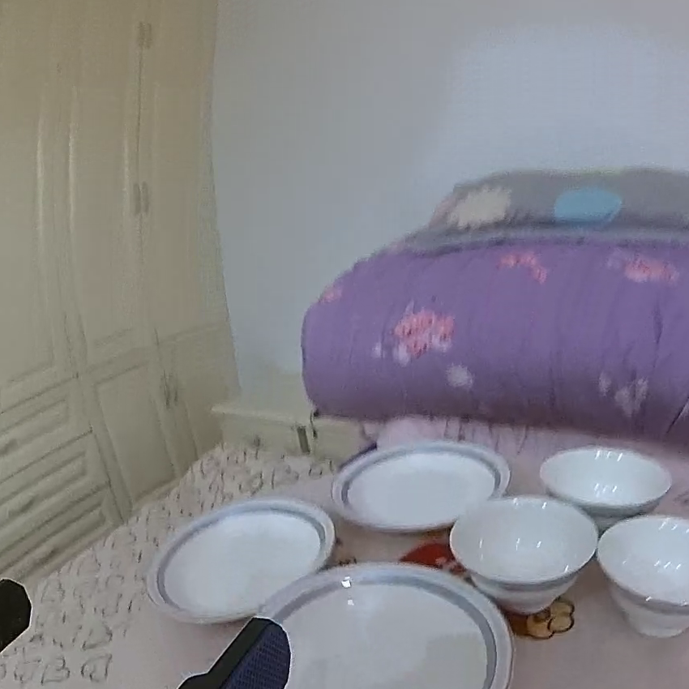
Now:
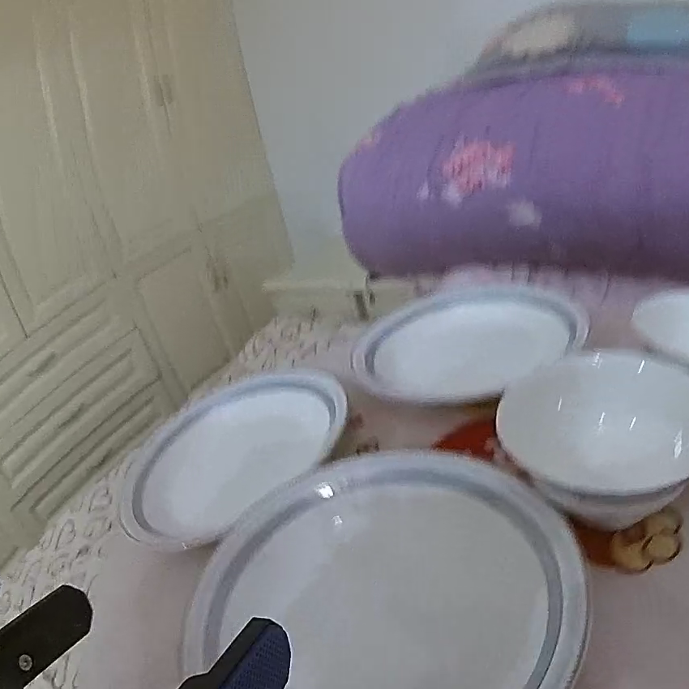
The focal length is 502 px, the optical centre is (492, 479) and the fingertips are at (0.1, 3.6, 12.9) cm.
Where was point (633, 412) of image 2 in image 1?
[539, 536]
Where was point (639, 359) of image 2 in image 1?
[543, 500]
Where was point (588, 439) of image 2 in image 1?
[509, 554]
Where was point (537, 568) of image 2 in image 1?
[479, 634]
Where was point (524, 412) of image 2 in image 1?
[468, 536]
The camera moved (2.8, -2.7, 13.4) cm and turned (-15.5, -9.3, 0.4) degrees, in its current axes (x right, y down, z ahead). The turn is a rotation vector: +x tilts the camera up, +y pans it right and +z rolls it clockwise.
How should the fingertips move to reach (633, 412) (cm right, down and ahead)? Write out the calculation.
In image 1: (539, 536)
Lens distortion: too large to triangulate
Estimated depth ≈ 28.1 cm
Right of the camera ≈ 8.2 cm
Down from the camera ≈ -3.9 cm
Offset = (right, down, depth) − fingertips = (8.2, -3.9, 28.1) − (0.1, 3.6, 12.9) = (8.1, -7.5, 15.2) cm
If I closed now, would that point be between the fingertips? no
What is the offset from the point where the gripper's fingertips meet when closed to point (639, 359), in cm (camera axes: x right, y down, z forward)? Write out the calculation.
In image 1: (543, 500)
Lens distortion: small
With the camera's turn undone = (543, 500) rotated by (15.5, 9.3, -0.4) degrees = (630, 360)
Parallax in x = 630 − 639 = -9 px, too small to triangulate
Estimated depth ≈ 27.9 cm
Right of the camera ≈ 8.6 cm
Down from the camera ≈ -7.0 cm
Offset = (right, down, depth) − fingertips = (8.6, -7.0, 27.9) − (0.1, 3.6, 12.9) = (8.5, -10.6, 15.0) cm
If I closed now, would that point be between the fingertips? no
